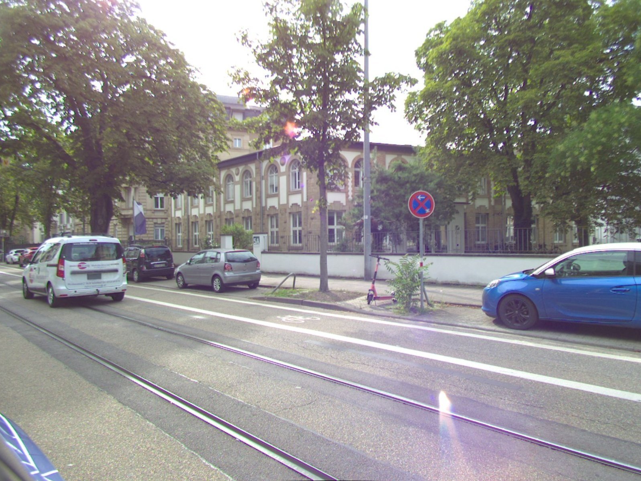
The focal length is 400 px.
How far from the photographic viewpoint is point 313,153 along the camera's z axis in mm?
11200

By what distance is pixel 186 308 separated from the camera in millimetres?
9894

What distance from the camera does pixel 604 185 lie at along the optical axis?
1678 centimetres

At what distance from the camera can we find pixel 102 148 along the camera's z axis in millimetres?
24593

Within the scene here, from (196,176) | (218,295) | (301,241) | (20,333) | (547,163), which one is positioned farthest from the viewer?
(301,241)

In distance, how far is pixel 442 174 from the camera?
20963mm

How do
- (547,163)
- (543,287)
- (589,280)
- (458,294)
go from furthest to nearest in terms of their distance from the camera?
1. (547,163)
2. (458,294)
3. (543,287)
4. (589,280)

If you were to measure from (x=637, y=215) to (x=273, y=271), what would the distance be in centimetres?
1543

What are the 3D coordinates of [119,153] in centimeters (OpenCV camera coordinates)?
(-1040, -438, 2110)

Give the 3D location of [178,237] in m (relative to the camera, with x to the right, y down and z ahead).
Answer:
(-13.78, -0.28, 39.16)

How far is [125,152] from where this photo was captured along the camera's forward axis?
2026 cm

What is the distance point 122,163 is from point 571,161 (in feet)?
68.5

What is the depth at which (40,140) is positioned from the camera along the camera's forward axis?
22762mm

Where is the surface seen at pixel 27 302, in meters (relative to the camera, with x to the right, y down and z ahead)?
(-8.30, 1.72, 11.61)

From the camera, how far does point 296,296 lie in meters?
11.6

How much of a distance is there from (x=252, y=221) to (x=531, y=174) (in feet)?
63.4

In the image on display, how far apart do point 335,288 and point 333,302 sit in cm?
294

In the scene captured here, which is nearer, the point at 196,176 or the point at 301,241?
the point at 196,176

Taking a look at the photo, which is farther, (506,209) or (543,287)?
(506,209)

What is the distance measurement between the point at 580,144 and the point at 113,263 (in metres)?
16.4

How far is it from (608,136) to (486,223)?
16.3m

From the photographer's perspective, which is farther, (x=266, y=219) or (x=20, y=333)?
(x=266, y=219)

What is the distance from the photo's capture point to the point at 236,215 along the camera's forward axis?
31.8 metres
